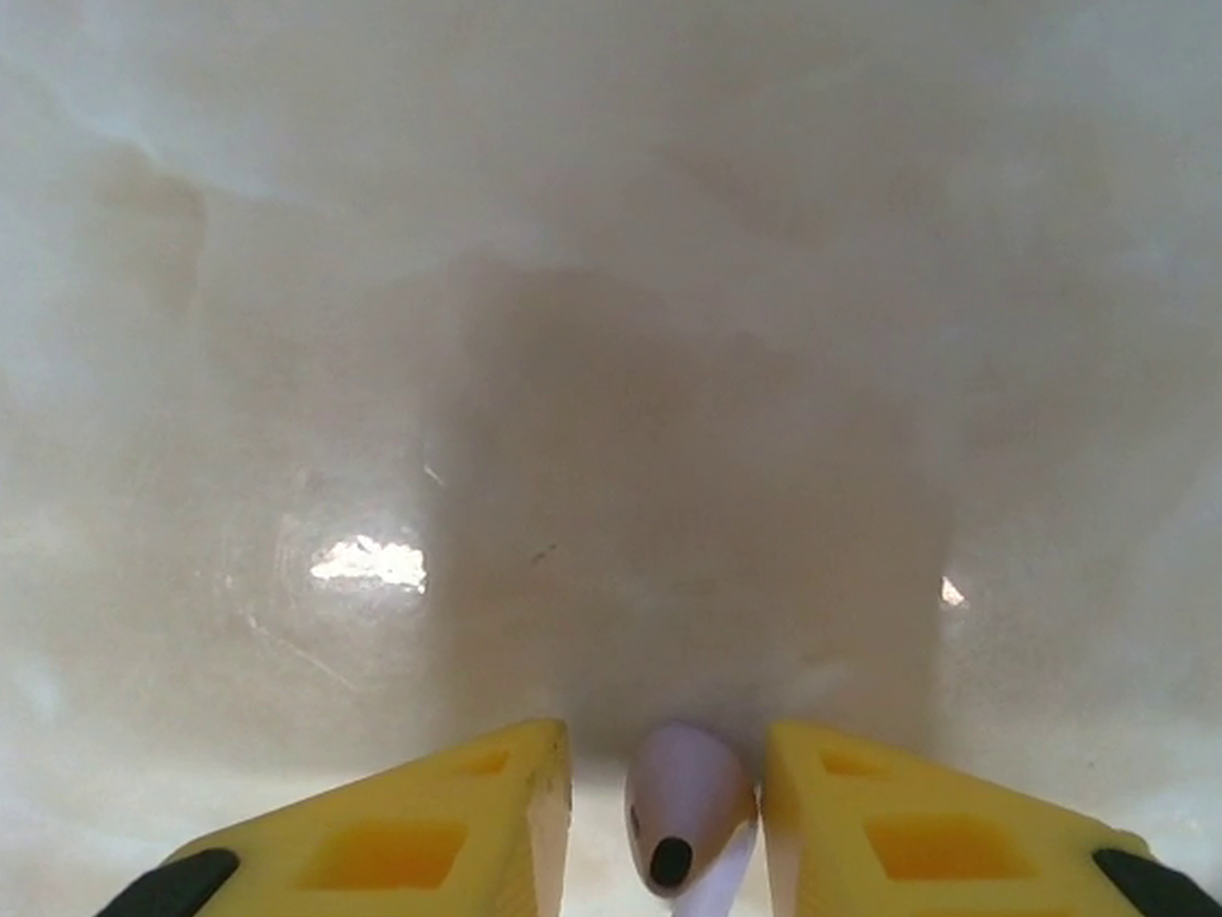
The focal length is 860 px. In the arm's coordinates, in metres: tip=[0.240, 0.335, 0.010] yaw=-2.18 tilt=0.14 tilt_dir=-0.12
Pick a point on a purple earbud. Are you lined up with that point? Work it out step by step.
Purple earbud: at (685, 803)
Going straight down, the gripper lands at: (667, 760)
Gap right in the picture ≈ 0.003 m
Gap up in the picture ≈ 0.000 m
Picture right, in the arm's axes = (cos(yaw), sin(yaw)) = (cos(-2.18), sin(-2.18)) = (-0.572, -0.820)
Picture up, in the arm's axes = (-sin(yaw), cos(yaw)) = (0.820, -0.572)
Move = gap right · picture right + gap up · picture up = 0.003 · (-0.572, -0.820) + 0.000 · (0.820, -0.572) = (-0.002, -0.002) m
Target = tip + move = (0.240, 0.335) + (-0.002, -0.002) = (0.238, 0.333) m
Length of the move = √((-0.002)² + (-0.002)²) = 0.003 m
Lined up (within 0.02 m)? 0.003 < 0.02, so yes
